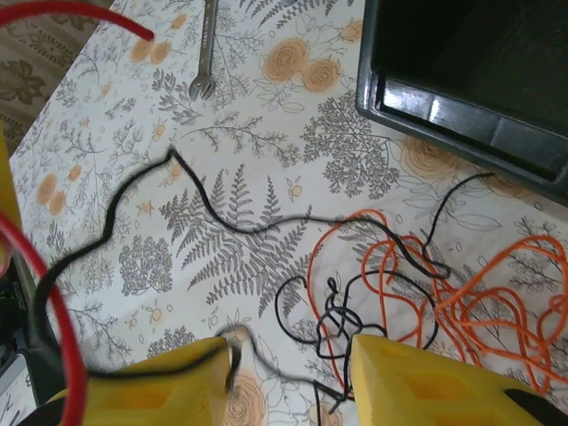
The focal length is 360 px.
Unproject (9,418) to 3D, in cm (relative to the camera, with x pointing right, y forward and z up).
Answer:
(-20.2, 26.3, -15.1)

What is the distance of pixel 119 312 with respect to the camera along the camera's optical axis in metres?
0.296

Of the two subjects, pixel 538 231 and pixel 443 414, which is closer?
pixel 443 414

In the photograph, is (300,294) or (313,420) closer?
(313,420)

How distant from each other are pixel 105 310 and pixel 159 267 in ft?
0.224

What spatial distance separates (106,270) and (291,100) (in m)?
0.220

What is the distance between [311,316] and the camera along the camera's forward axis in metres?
0.211

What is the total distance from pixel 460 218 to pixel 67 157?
0.426 m

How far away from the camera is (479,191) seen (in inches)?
7.31

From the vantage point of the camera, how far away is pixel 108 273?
0.319 metres

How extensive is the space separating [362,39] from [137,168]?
0.248 metres

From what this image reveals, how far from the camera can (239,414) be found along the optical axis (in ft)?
0.706

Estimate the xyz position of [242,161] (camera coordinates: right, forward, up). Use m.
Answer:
(-0.031, 0.277, 0.039)

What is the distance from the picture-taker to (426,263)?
7.40 inches

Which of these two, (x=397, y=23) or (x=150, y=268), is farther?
(x=150, y=268)

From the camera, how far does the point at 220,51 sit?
33.4 centimetres

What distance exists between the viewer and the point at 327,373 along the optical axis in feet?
0.644
